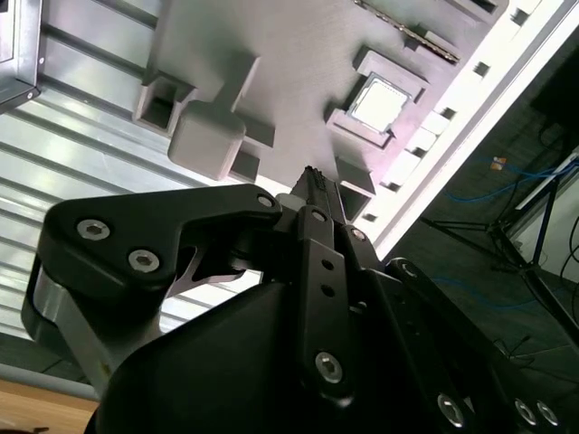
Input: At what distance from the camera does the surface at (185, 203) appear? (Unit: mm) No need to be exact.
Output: 99mm
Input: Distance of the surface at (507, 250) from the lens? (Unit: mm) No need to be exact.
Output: 1148mm
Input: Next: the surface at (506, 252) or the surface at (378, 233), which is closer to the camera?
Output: the surface at (378, 233)
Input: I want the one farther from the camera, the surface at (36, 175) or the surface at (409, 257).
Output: the surface at (409, 257)
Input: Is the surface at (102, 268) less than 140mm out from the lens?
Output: yep
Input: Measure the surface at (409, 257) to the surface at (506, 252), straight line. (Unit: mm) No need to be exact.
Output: 410mm
